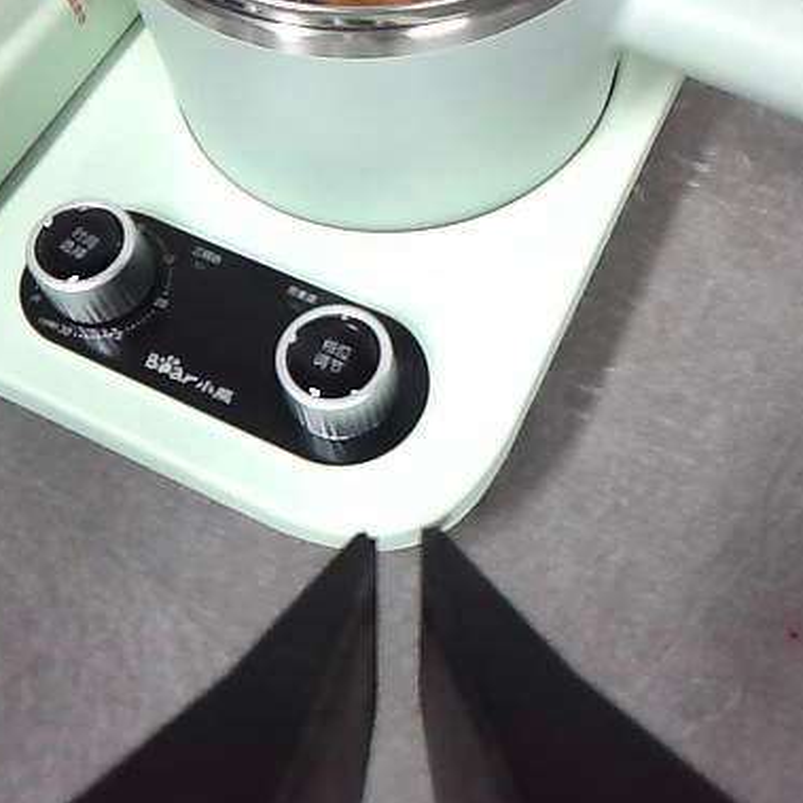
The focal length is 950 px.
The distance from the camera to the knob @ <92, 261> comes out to 11.1 in.
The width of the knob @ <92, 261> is 1.2 in.
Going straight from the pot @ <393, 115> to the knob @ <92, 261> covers 3.9 in.
